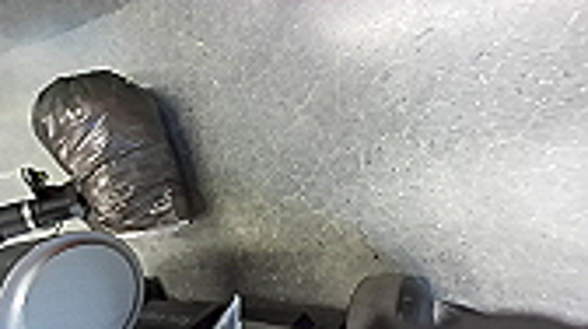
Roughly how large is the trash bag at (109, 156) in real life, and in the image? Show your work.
Physical size: about 26.7 cm
Edges: (80, 74), (136, 229)
Apparent size = sqrt((136 - 80)^2 + (229 - 74)^2) = 165 px
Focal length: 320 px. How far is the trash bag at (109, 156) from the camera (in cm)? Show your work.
Depth = focal length * physical size / apparent size = 320 * 26.7 / 165 = 51.8 cm
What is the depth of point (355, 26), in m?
0.40
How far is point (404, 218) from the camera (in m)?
0.40
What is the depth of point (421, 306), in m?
0.34
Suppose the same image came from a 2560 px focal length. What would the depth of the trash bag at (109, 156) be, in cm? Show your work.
Depth = focal length * physical size / apparent size = 2560 * 26.7 / 165 = 414.3 cm
